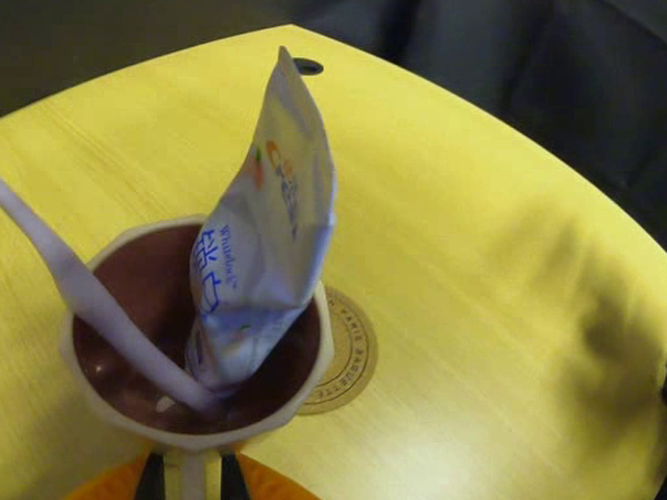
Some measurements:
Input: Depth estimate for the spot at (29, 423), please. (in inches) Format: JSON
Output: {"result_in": 6.4}
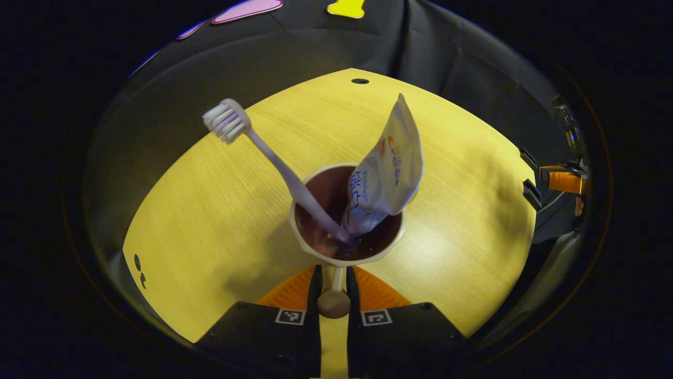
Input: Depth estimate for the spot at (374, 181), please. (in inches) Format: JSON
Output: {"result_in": 3.7}
